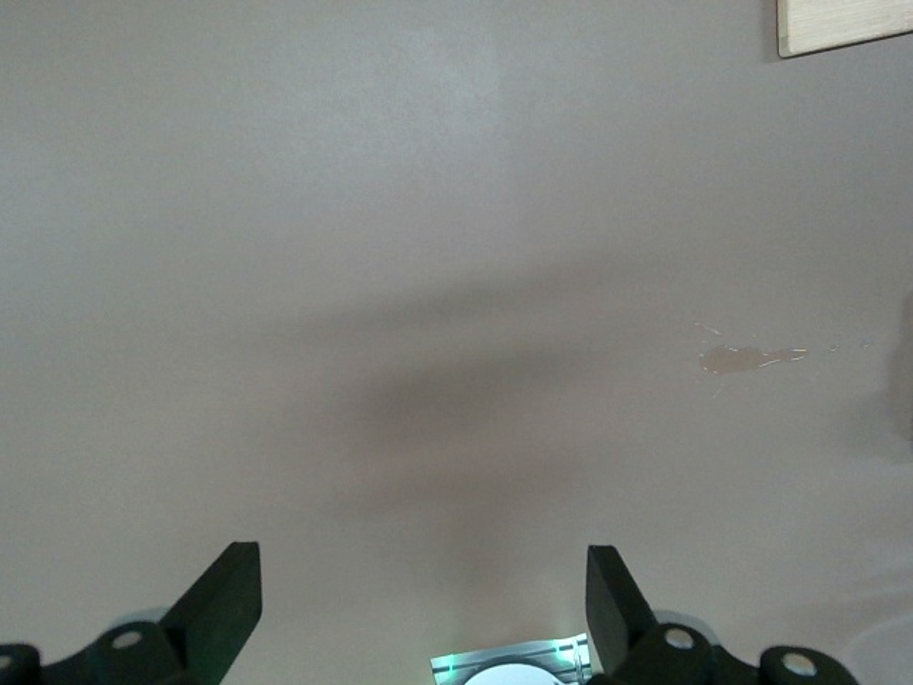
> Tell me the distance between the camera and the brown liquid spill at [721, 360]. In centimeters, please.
~57.5 cm
